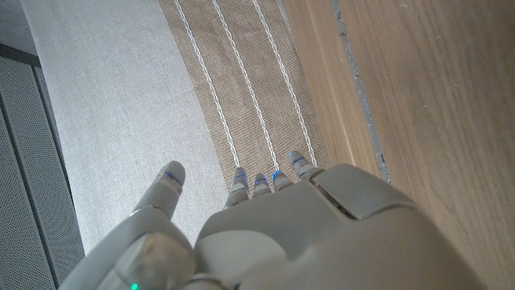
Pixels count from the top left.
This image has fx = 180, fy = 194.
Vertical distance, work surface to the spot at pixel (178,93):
373 mm
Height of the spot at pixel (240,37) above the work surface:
143 mm
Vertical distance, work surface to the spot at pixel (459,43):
0 mm
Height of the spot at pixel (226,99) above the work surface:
234 mm
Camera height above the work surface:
139 mm
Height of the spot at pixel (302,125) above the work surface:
44 mm
